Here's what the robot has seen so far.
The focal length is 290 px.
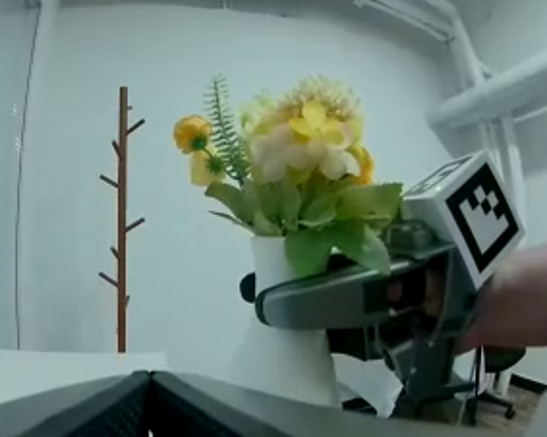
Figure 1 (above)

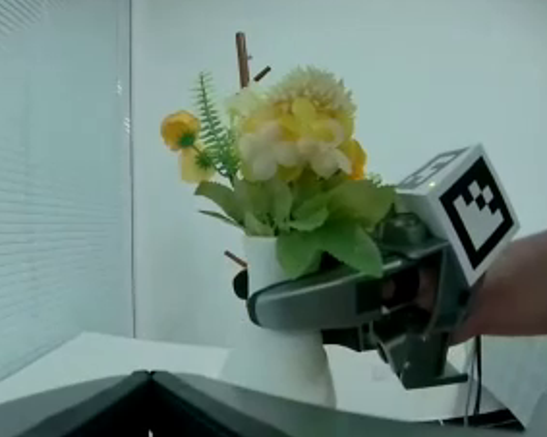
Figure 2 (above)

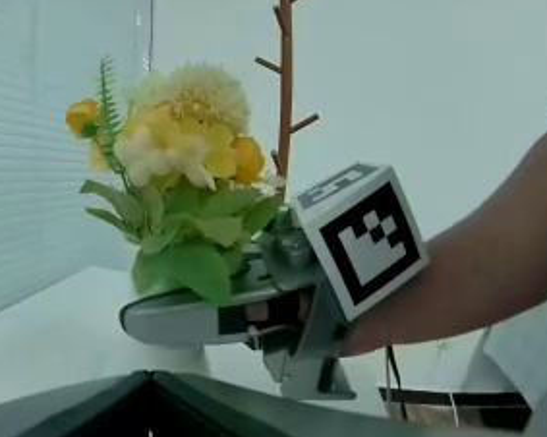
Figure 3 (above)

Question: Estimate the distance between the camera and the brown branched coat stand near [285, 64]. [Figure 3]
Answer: approximately 0.82 meters

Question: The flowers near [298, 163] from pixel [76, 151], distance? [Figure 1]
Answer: approximately 1.42 meters

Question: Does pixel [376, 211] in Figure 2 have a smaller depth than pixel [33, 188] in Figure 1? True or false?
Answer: true

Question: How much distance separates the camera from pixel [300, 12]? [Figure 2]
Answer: approximately 1.36 meters

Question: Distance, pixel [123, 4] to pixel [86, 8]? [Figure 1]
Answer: approximately 0.23 meters

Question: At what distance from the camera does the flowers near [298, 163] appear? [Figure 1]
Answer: approximately 0.21 meters

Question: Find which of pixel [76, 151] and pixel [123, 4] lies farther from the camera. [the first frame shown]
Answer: pixel [123, 4]

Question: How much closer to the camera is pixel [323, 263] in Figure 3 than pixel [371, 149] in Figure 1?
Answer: 1.89 meters

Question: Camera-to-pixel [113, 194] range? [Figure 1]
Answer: approximately 1.27 meters

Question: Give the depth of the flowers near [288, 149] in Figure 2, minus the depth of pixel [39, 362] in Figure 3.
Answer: -0.07 meters

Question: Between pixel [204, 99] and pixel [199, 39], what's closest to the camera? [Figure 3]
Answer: pixel [204, 99]

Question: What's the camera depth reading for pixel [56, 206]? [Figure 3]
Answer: approximately 0.51 meters

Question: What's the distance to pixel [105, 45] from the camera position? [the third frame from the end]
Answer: approximately 1.33 meters

